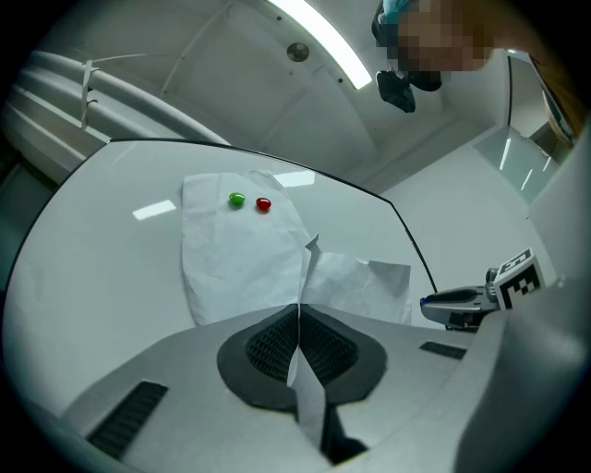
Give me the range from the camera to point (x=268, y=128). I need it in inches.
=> ~58.5 in
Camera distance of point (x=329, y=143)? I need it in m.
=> ~1.694 m
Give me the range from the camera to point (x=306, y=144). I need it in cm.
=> ~169.7 cm
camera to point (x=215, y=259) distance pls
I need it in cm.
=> ~17.6 cm
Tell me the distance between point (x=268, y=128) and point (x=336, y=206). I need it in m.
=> ~1.766 m
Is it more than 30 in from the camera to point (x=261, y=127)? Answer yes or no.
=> yes
